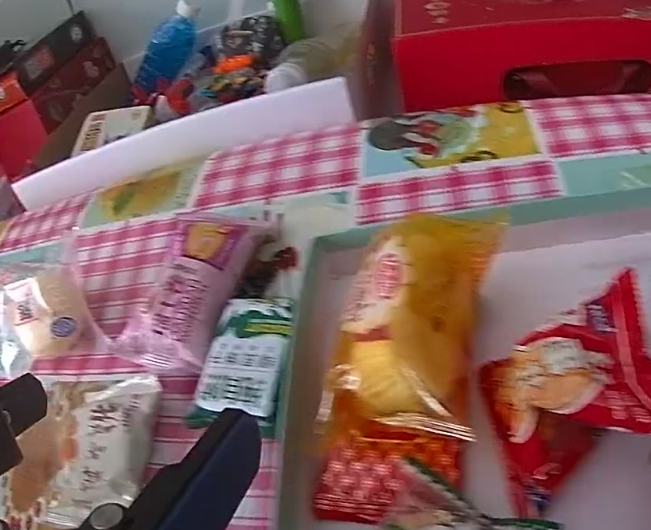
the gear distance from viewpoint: not in frame
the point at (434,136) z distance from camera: 32 cm
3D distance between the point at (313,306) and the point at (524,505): 13 cm
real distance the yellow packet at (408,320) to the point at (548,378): 5 cm
